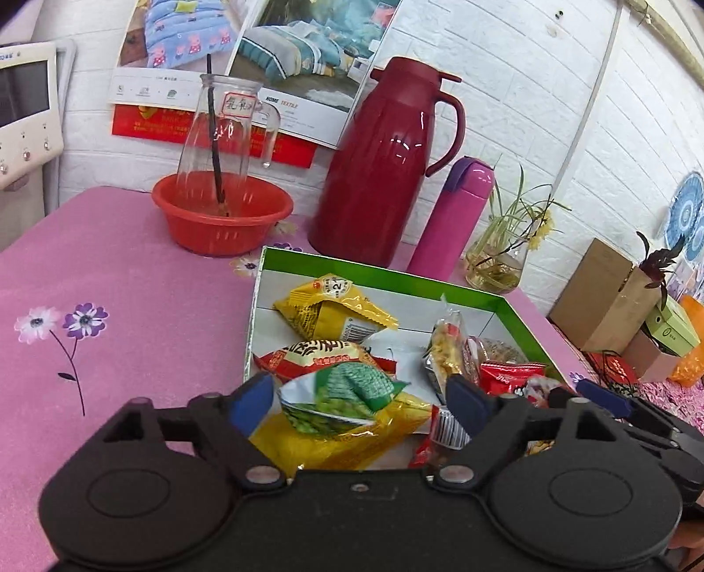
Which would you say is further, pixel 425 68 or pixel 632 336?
pixel 632 336

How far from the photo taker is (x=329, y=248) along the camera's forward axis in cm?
44.9

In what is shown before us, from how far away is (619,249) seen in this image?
2.236 ft

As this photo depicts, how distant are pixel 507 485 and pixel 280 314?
28.2 centimetres

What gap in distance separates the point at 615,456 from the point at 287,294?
287 mm

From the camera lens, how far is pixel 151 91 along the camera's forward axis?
13.19 inches

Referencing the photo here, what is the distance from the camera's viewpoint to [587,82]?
0.42 m

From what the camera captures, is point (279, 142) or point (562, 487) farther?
point (279, 142)

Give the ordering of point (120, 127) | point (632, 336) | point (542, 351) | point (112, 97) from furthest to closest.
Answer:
1. point (632, 336)
2. point (120, 127)
3. point (112, 97)
4. point (542, 351)

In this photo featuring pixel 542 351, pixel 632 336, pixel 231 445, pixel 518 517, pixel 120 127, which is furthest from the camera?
pixel 632 336

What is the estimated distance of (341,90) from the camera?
39.8 cm

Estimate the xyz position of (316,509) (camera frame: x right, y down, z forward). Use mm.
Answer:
(-8, 38, 51)

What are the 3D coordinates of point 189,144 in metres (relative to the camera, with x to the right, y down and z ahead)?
(-0.200, -0.184, 0.316)

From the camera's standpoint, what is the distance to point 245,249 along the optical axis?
0.37m

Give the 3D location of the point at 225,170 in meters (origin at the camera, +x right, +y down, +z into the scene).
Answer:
(-0.166, -0.162, 0.361)

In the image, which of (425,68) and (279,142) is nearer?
(425,68)

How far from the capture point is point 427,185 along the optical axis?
1.748ft

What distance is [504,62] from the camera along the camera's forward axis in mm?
406

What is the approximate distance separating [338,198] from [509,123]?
348 millimetres

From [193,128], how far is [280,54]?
0.17 m

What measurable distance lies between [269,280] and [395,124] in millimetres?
253

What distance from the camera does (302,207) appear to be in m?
0.52

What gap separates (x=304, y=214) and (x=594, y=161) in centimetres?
62.2
